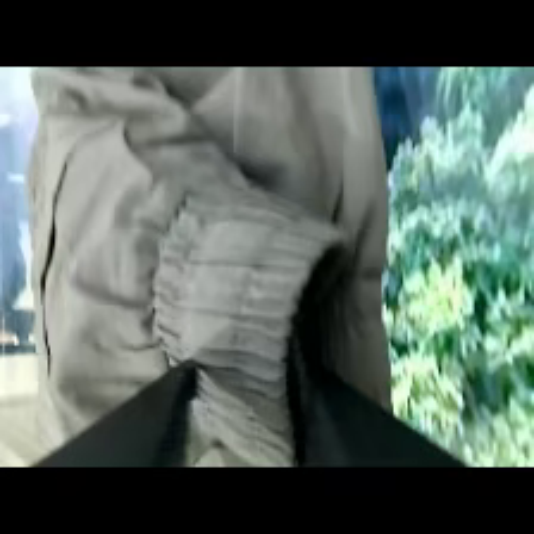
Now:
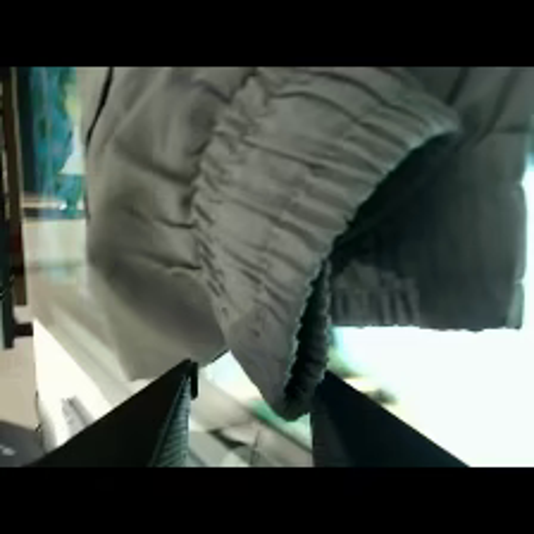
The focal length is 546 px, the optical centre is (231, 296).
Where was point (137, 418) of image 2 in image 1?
on the gripper
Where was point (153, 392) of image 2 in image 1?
on the gripper
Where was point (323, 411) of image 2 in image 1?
on the gripper
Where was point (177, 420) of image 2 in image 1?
on the gripper
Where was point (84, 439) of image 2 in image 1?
on the gripper
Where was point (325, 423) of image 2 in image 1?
on the gripper
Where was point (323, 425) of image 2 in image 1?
on the gripper
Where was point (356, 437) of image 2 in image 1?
on the gripper
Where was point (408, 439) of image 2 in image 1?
on the gripper
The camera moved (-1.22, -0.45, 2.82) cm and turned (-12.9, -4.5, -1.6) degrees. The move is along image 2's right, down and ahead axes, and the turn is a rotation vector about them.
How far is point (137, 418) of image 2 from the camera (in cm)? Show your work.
Same point in image 1: it moves with the camera, so can't triangulate
Depth ≈ 14.6 cm
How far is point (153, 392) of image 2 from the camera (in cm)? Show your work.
Same point in image 1: it moves with the camera, so can't triangulate
Depth ≈ 16.3 cm
